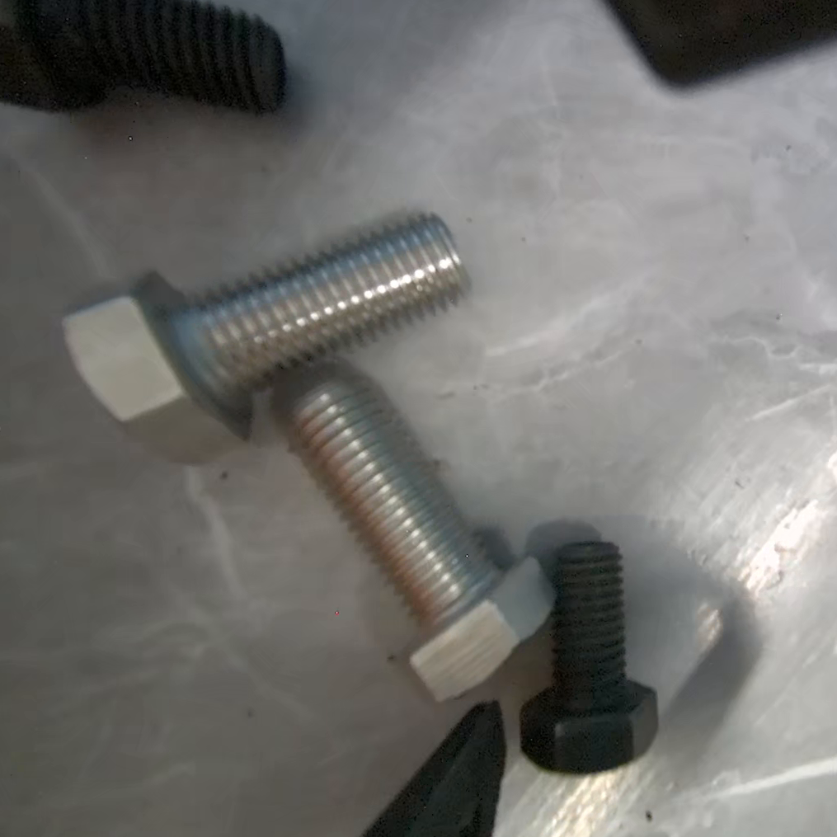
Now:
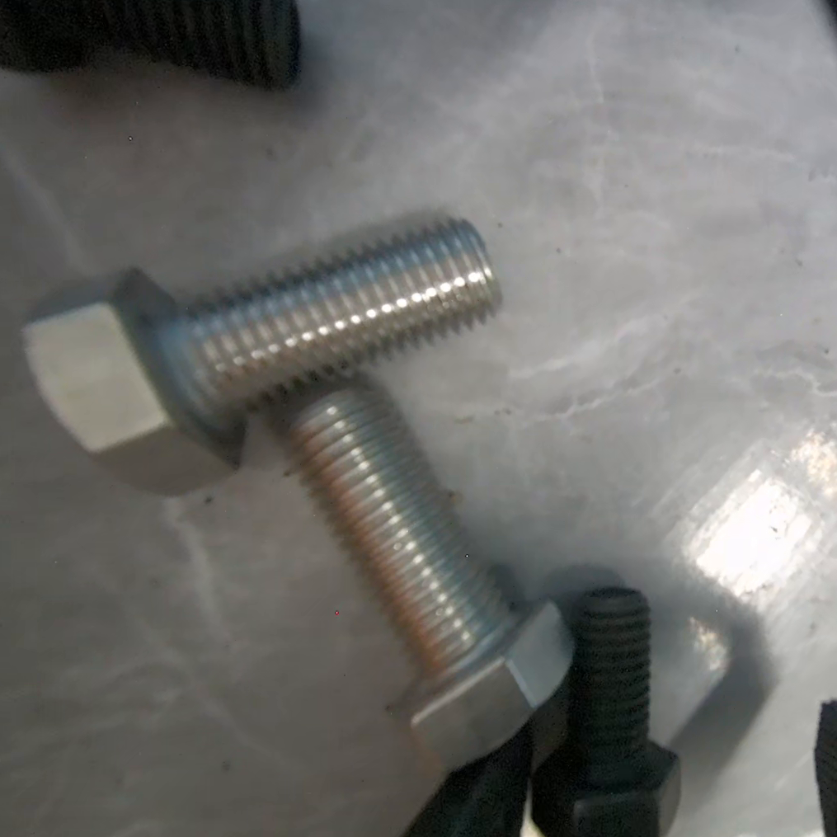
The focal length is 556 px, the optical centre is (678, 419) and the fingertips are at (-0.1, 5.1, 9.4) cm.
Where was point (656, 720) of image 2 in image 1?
[636, 661]
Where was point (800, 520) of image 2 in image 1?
[761, 475]
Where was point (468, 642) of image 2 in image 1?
[457, 592]
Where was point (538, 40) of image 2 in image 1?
[495, 54]
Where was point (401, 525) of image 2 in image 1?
[390, 493]
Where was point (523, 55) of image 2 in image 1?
[482, 68]
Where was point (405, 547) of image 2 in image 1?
[395, 512]
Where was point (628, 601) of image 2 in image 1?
[600, 548]
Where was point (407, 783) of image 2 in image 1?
[411, 725]
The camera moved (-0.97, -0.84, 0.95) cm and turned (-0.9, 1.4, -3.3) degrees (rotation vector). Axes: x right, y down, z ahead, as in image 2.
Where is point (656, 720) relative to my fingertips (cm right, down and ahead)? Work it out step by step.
In image 1: (636, 661)
Lens distortion: small
With the camera's turn undone = (636, 661) rotated by (0.9, -1.4, 3.3) degrees = (609, 648)
Shift in y = 648 - 720 = -72 px
Pixels from centre = 648 - 419 = 229 px
Depth = (focal length × move down - pixels from centre × move ahead) / shift = (556 × (-0.84) - 229 × 0.95) / (-72) = (-467.04 - 217.55) / (-72) = -684.59 / (-72) = 9.5 cm
Right of the camera ≈ -0.4 cm
Down from the camera ≈ 4.8 cm
From the fingertips = (right, down, depth) - fingertips = (-0.4, 4.8, 9.5) - (-0.1, 5.1, 9.4) = (-0.3, -0.3, 0.1) cm
Is that point where the fingertips would close? yes
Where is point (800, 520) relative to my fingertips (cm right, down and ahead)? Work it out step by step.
In image 1: (761, 475)
Lens distortion: small
With the camera's turn undone = (761, 475) rotated by (0.9, -1.4, 3.3) degrees = (744, 470)
Shift in x = 744 - 800 = -56 px
Pixels from centre = 744 - 678 = 66 px
Depth = (focal length × move right - pixels from centre × move ahead) / shift = (556 × (-0.97) - 66 × 0.95) / (-56) = (-539.32 - 62.7) / (-56) = -602.02 / (-56) = 10.8 cm
Right of the camera ≈ 2.4 cm
Down from the camera ≈ 1.8 cm
From the fingertips = (right, down, depth) - fingertips = (2.4, 1.8, 10.8) - (-0.1, 5.1, 9.4) = (2.5, -3.3, 1.4) cm
Is that point where the fingertips would close? no
